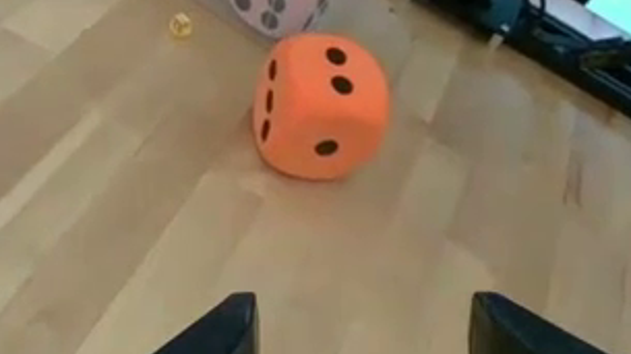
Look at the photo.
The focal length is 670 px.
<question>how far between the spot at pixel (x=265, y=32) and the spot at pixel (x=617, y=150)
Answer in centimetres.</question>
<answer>38.3</answer>
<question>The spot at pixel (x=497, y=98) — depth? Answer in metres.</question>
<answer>0.670</answer>
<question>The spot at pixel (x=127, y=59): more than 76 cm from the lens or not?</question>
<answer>No.</answer>
